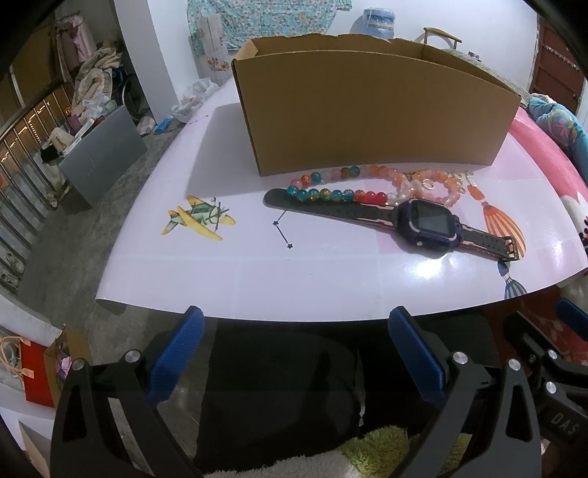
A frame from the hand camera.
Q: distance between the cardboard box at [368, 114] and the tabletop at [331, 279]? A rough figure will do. 5 inches
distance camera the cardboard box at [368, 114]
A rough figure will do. 6 inches
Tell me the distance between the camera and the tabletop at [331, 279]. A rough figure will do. 6 inches
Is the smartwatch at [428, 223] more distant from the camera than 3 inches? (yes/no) yes
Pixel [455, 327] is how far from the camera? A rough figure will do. 5 inches
